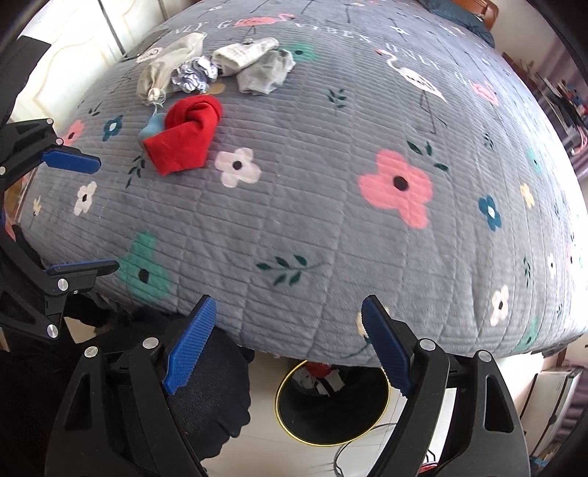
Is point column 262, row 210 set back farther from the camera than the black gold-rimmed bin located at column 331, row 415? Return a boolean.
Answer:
false
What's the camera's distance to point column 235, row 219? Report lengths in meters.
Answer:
0.216 meters
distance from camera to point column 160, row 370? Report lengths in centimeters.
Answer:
6.1 centimeters
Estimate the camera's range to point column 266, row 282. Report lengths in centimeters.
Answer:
20.6 centimeters
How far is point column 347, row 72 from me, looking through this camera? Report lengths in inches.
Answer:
10.8 inches
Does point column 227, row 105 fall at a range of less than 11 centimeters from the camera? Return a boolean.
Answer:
false
